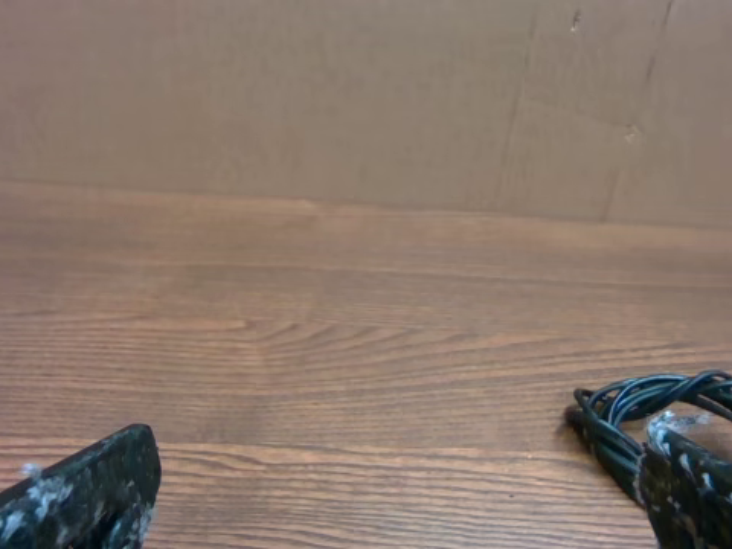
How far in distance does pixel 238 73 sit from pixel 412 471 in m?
0.459

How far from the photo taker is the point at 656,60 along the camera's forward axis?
0.527m

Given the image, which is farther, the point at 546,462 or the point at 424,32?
the point at 424,32

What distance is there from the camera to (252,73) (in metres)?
0.552

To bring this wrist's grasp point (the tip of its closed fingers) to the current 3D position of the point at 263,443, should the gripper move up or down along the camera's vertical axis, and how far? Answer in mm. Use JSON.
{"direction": "down", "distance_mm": 66}

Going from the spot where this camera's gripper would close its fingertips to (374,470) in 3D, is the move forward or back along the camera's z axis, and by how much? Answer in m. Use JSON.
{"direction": "forward", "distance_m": 0.190}

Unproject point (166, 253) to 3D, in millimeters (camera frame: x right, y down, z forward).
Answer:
(-188, -19, 485)

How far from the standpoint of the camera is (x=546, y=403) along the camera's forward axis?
335mm

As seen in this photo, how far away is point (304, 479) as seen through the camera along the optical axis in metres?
0.278

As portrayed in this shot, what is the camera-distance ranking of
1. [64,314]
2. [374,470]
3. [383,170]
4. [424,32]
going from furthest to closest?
[383,170], [424,32], [64,314], [374,470]

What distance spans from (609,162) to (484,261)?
8.93 inches

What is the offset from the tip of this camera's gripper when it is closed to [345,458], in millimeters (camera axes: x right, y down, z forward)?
(-18, 74, 196)

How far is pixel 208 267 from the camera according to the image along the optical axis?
1.531 feet

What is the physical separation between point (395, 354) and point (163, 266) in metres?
0.235

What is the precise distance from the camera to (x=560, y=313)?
43.1 cm

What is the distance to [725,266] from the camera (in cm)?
52.8

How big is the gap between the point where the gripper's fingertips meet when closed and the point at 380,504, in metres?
0.194

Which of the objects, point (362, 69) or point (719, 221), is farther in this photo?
point (719, 221)

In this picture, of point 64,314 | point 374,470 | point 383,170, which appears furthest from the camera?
point 383,170

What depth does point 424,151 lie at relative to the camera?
586mm

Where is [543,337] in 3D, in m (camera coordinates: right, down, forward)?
(0.147, 0.052, 0.399)

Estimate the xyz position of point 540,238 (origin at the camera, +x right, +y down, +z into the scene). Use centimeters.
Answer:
(20.2, -4.1, 55.9)

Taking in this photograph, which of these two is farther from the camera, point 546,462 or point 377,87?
point 377,87

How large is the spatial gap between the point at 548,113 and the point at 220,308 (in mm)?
419

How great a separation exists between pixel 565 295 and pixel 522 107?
0.233m

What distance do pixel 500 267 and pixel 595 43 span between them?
0.272 meters

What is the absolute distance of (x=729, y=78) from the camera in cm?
53.3
